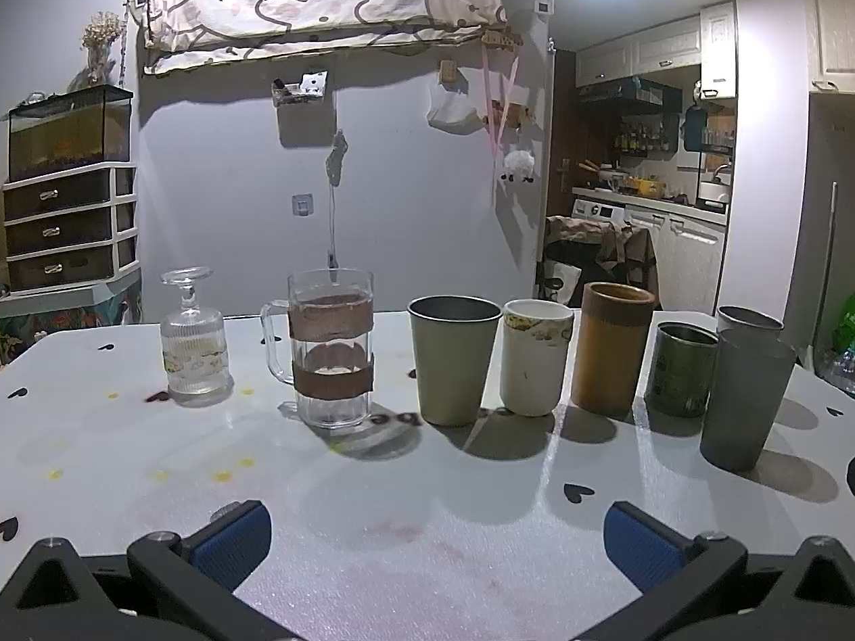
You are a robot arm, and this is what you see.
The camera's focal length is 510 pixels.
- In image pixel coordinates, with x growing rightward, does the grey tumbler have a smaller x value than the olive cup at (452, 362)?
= no
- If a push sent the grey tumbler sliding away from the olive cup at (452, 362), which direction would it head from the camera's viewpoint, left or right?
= right
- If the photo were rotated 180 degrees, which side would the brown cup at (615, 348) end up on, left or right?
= left
